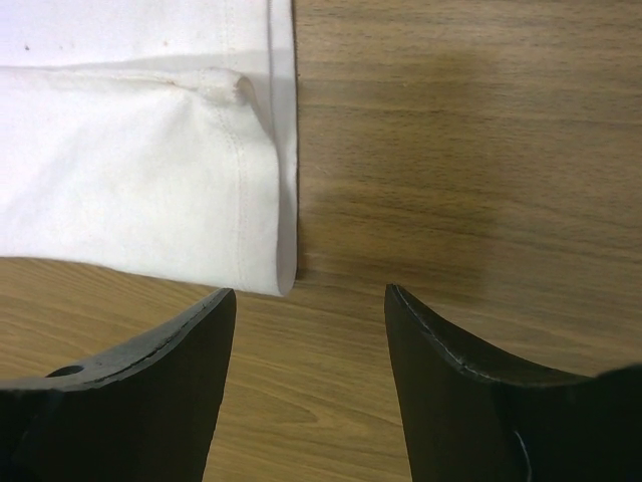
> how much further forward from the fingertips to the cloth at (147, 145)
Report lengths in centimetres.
Approximately 6.8 centimetres.
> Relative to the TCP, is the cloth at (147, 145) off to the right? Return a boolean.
False
